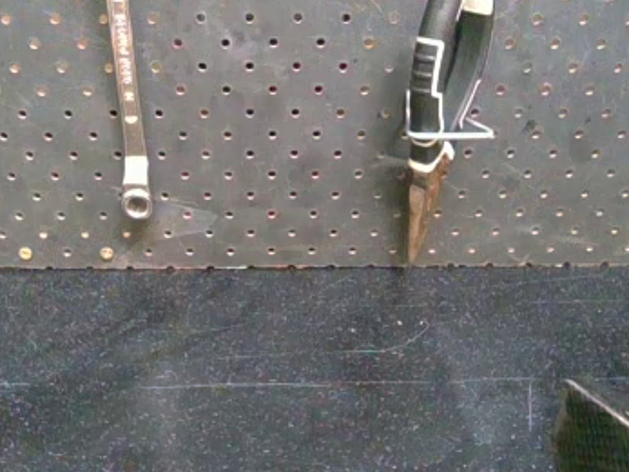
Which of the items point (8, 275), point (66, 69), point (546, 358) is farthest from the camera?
point (8, 275)

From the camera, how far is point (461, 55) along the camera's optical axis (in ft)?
1.042

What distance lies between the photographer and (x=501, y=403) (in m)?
0.303

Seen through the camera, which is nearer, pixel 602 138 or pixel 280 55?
pixel 280 55

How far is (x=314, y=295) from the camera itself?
365mm

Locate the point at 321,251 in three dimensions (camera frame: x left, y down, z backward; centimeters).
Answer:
(-0.4, 1.0, -38.1)

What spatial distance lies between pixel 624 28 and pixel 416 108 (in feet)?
0.421

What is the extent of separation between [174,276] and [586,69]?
0.271 meters

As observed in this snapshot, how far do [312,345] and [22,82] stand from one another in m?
0.217

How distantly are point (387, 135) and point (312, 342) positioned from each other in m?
0.126

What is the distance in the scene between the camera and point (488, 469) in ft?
0.890

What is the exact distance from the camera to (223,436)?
0.900ft

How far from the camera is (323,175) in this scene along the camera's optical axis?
0.355 m

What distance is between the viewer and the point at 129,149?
330 millimetres

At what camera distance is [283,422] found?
11.18 inches

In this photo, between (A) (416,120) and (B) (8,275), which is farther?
(B) (8,275)

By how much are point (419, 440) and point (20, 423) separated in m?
0.187

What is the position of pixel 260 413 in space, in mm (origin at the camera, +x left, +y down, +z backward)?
(27, 85, -287)

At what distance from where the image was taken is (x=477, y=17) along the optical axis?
11.98 inches

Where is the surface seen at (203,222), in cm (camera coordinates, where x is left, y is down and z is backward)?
(6.9, -0.9, -36.2)

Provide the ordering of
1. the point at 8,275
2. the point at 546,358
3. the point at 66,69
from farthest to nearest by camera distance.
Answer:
the point at 8,275 → the point at 546,358 → the point at 66,69

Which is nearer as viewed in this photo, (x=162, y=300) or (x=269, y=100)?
(x=269, y=100)

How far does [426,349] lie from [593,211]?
0.148m
